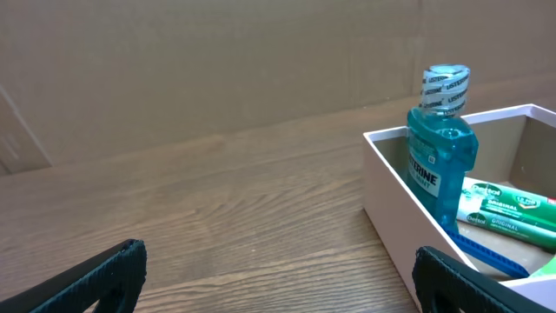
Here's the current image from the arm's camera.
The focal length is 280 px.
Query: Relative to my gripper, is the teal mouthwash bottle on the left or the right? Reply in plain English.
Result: That's right.
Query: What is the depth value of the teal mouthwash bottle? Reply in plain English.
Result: 21.6cm, roughly.
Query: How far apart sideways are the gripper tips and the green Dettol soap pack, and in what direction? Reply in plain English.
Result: It's 22.6cm to the right.
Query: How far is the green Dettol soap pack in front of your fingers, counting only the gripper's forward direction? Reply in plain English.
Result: Still 15.0cm.
